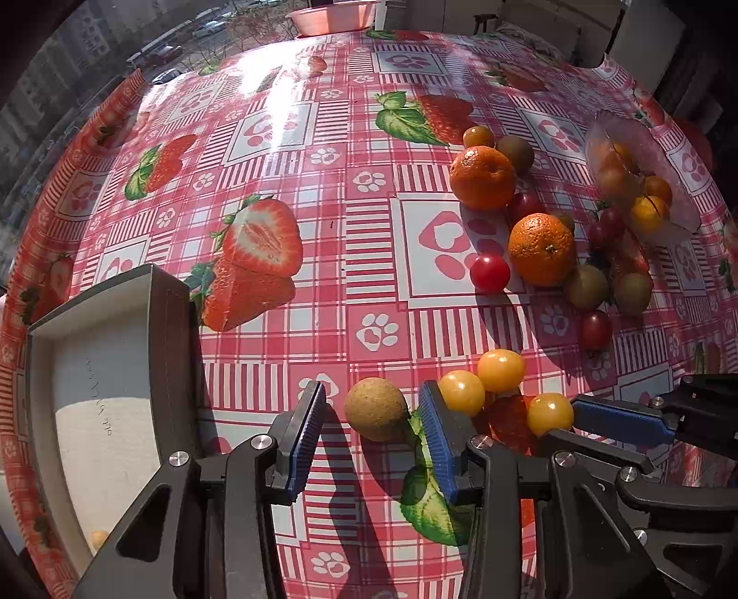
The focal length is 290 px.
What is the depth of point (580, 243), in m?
0.146
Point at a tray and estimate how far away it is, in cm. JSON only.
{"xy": [173, 350], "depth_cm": 11.8}
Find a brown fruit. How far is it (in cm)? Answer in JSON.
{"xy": [376, 409], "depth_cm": 10.5}
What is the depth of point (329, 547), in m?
0.105
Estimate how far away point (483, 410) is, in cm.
12.2
